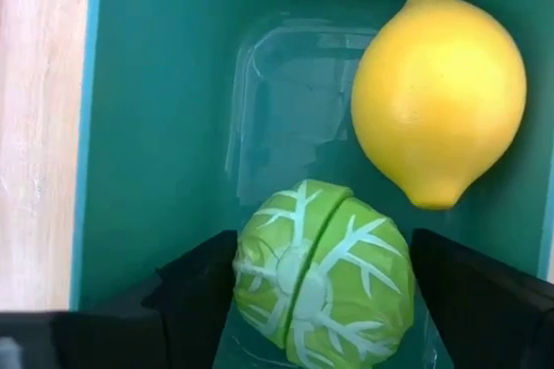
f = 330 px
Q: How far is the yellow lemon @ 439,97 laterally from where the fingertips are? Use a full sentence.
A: Centering the tool tip on the yellow lemon @ 439,97 calls for a sideways translation of 2.4 centimetres right.
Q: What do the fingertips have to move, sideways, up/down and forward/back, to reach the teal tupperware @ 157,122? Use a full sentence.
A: The hand-frame displacement from the fingertips to the teal tupperware @ 157,122 is 4.8 centimetres left, 4.0 centimetres up and 0.4 centimetres back.
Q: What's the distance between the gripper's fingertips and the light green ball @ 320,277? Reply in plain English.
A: Straight-line range from the fingertips to the light green ball @ 320,277: 3.0 centimetres.
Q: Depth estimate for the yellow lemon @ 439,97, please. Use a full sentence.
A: In this image, the depth of the yellow lemon @ 439,97 is roughly 7.8 centimetres.
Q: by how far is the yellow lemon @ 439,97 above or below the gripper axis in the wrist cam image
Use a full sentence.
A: According to the wrist camera, the yellow lemon @ 439,97 sits relative to the claw's center line at 4.8 centimetres up.
